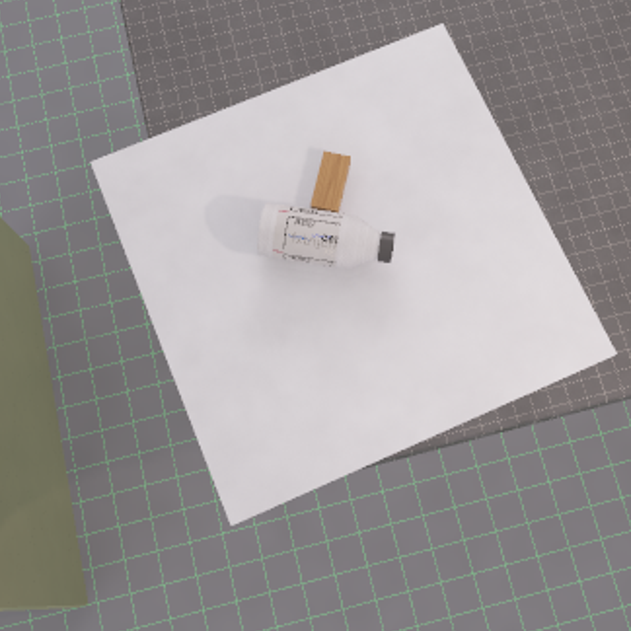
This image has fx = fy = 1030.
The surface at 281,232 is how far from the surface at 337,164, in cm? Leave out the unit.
10.6
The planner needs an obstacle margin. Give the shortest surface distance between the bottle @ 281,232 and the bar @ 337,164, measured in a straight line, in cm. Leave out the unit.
0.8
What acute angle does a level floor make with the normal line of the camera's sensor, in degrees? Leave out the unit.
75
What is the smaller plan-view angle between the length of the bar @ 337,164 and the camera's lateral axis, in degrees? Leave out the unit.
77
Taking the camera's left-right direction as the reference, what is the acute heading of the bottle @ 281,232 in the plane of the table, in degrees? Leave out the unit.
10
